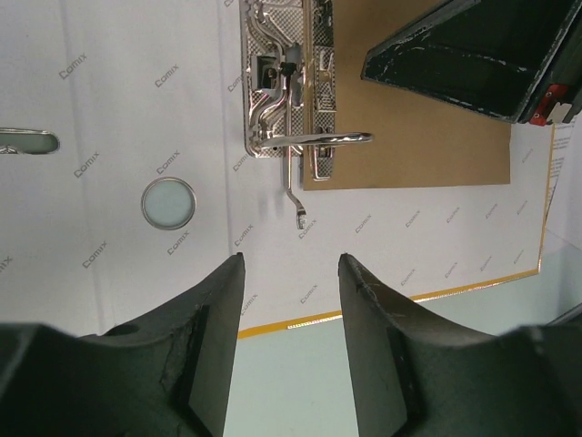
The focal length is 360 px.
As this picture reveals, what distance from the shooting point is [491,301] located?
0.355 meters

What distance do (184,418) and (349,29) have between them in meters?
0.230

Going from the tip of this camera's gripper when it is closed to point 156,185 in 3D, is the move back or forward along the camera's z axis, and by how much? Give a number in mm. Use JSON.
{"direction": "forward", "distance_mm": 34}

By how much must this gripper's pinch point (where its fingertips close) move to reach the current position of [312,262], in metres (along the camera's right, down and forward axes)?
(0.014, 0.010, 0.088)

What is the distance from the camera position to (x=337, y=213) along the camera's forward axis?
24.3 cm

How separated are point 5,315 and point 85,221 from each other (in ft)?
0.170

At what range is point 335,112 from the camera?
227 mm

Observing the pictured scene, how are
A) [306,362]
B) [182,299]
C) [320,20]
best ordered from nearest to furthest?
[182,299]
[320,20]
[306,362]

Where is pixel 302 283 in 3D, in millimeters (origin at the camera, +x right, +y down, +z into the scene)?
(5, 41, 236)

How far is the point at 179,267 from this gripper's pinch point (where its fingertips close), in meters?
0.076

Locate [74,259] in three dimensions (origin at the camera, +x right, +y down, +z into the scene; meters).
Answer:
(-0.105, 0.018, 0.167)

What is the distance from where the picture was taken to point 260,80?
0.198 m

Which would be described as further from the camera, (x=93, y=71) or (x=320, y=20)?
(x=320, y=20)

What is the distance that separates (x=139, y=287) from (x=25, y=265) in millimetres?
50

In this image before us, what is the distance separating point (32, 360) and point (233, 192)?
172 mm

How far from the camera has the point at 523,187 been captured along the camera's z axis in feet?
1.161

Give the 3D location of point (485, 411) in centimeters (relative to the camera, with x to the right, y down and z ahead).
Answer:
(2.3, 2.3, 4.3)

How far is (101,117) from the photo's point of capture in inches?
6.56

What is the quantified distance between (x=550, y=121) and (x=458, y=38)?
5.8 centimetres

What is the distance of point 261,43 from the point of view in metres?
0.197

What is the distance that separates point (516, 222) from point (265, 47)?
306 mm

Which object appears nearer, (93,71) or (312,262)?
(93,71)

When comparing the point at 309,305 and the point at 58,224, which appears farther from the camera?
the point at 309,305

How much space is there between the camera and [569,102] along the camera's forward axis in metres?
0.157

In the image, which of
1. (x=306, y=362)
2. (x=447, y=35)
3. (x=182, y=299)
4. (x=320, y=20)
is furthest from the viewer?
(x=306, y=362)

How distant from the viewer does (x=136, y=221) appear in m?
0.180

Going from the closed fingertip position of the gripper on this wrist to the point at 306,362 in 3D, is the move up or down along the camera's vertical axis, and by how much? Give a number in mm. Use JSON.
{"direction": "down", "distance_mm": 81}
